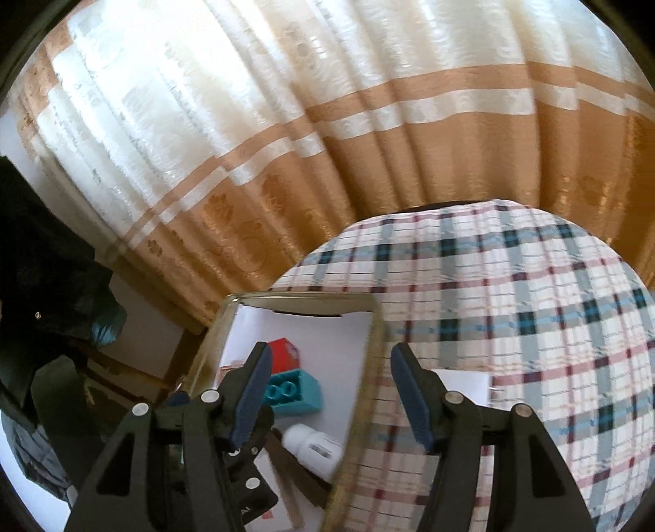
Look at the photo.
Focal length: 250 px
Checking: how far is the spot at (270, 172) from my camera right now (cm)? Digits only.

43.0

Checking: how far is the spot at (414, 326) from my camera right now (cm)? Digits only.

24.1

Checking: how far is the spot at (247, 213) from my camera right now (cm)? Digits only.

58.1

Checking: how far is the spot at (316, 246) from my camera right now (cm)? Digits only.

56.4

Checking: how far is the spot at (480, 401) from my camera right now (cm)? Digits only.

15.1

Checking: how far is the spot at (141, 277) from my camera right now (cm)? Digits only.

91.7

